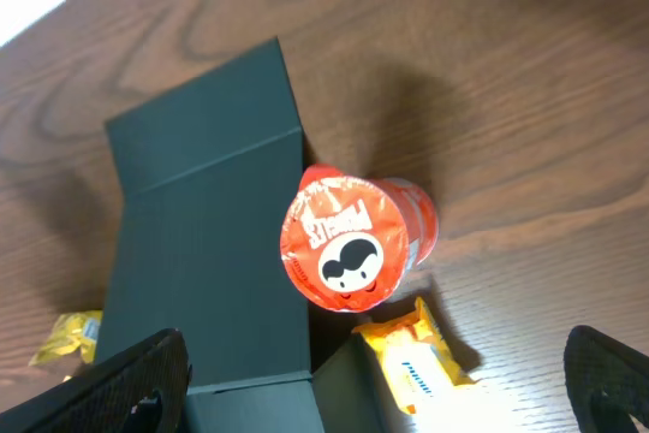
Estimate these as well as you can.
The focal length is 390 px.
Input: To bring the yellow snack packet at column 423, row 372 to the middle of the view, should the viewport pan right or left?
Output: Right
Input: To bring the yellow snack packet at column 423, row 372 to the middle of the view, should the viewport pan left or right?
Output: Right
